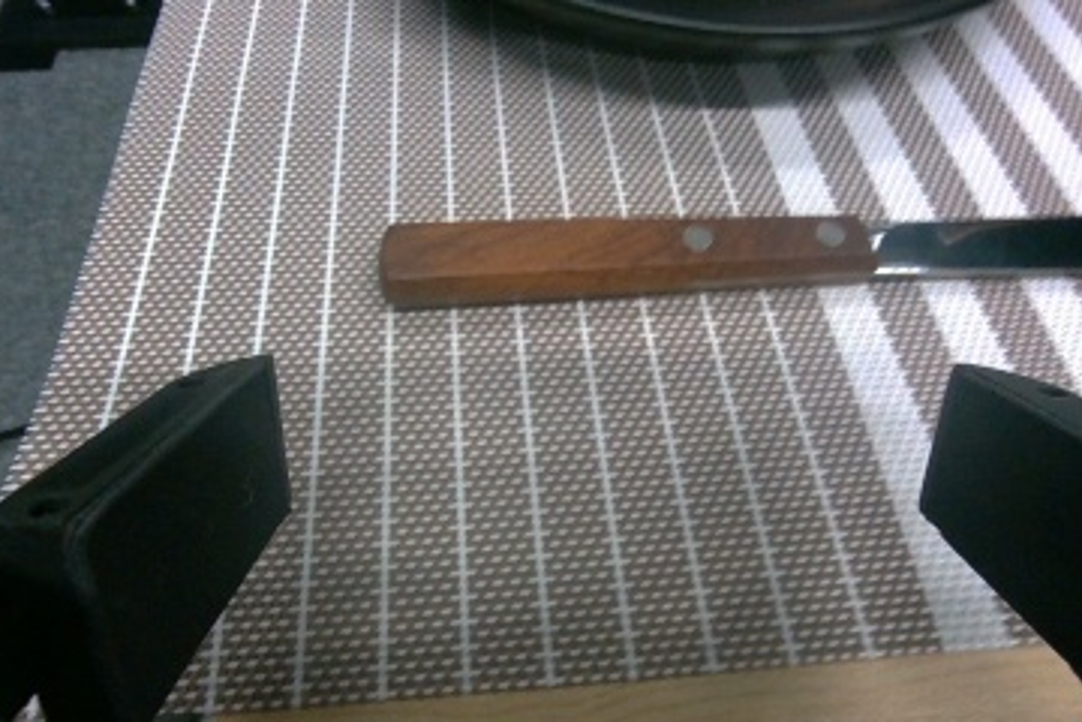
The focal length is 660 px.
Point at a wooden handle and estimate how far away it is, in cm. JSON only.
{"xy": [503, 263], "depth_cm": 12.5}
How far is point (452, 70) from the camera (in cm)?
16.9
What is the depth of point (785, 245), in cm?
13.4
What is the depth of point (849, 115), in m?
0.165
